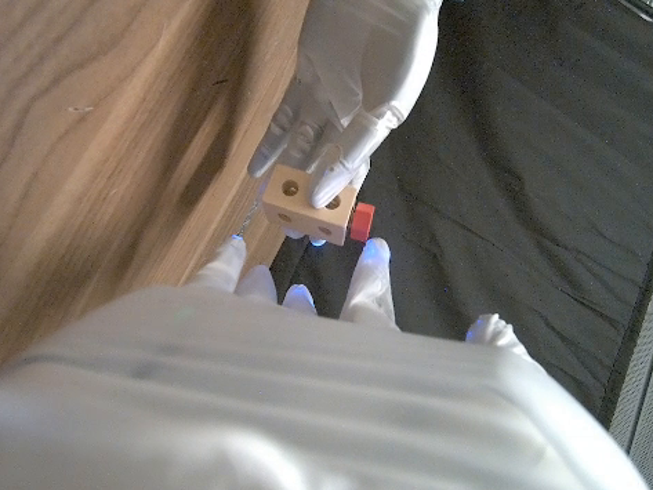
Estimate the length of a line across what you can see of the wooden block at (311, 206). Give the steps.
Actual span ≈ 5.4 cm
Edges: (264, 192), (348, 218)
Apparent span = √((348 - 264)² + (218 - 192)²) = 88 px
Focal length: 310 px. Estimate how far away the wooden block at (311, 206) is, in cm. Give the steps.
Distance = focal length × actual span / apparent span = 310 × 5.4 / 88 = 19.0 cm
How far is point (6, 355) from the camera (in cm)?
17.8
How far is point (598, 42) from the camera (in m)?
0.815
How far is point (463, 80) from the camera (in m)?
0.783
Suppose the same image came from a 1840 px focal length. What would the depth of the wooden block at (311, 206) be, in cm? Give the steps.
Distance = focal length × actual span / apparent span = 1840 × 5.4 / 88 = 112.9 cm
